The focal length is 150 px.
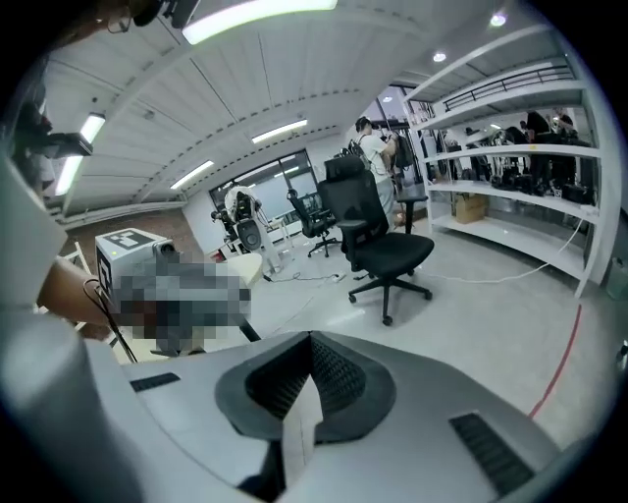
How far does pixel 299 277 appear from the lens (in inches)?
79.59

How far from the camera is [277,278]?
2.214 metres

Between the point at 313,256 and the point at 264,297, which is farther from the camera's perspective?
the point at 313,256

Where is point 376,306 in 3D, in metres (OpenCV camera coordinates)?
(0.515, 0.428, 1.127)

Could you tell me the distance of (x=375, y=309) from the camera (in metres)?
1.096

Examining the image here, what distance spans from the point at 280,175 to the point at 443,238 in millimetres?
4345

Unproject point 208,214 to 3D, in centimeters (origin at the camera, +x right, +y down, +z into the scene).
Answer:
(-329.0, -123.0, 399.9)

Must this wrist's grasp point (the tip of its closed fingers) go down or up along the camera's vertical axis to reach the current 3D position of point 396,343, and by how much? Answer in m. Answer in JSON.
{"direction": "down", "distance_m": 0.515}

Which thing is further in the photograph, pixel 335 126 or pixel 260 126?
pixel 335 126

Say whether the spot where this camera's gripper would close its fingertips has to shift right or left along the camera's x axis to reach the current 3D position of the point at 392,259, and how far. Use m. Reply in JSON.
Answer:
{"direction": "right", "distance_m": 0.473}

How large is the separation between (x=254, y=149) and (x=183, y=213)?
9.934ft

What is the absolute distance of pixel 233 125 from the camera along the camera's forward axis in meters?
2.103

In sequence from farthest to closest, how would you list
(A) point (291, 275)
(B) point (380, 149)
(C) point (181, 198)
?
(C) point (181, 198)
(A) point (291, 275)
(B) point (380, 149)

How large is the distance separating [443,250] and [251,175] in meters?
4.861

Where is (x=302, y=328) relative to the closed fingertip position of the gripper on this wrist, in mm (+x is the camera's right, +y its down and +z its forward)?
(-85, 580, 1071)

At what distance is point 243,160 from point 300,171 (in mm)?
1742

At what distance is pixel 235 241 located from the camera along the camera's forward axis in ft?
7.921

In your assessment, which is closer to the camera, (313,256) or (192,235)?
(313,256)

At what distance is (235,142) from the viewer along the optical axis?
2.717 m

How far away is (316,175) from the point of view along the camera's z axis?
4.183m

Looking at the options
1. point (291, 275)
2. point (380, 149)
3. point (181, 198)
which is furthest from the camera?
point (181, 198)

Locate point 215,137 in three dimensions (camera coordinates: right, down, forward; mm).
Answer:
(-1897, -2259, 2108)

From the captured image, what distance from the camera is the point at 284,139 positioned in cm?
353.8

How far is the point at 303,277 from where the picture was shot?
77.99 inches

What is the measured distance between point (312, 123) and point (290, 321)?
4388 millimetres

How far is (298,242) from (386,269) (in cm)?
304.1

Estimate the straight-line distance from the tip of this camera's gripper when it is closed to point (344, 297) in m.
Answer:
1.337
